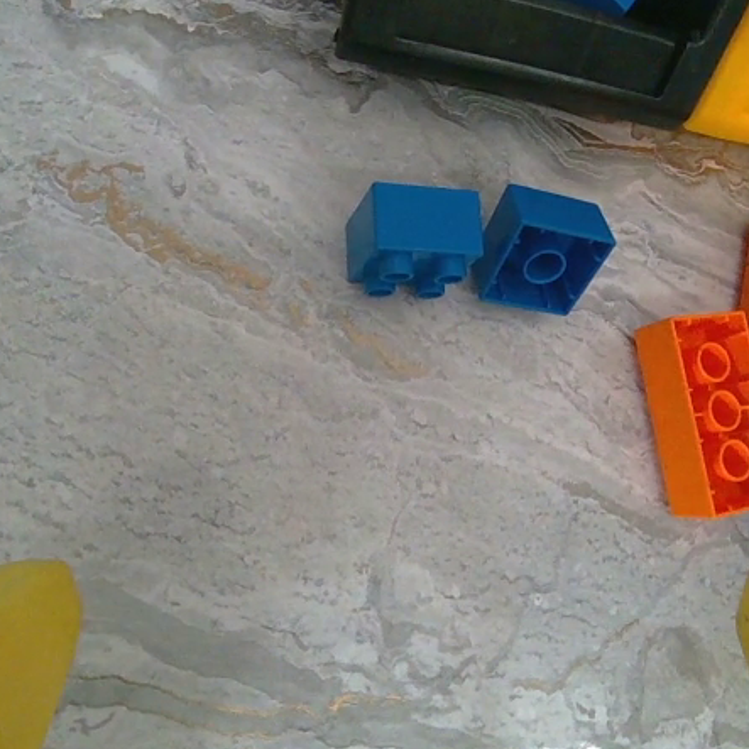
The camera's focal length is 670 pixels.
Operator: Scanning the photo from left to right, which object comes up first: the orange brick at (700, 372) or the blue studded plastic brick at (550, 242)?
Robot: The blue studded plastic brick
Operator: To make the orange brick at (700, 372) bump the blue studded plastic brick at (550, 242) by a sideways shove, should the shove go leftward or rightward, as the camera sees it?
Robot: Leftward
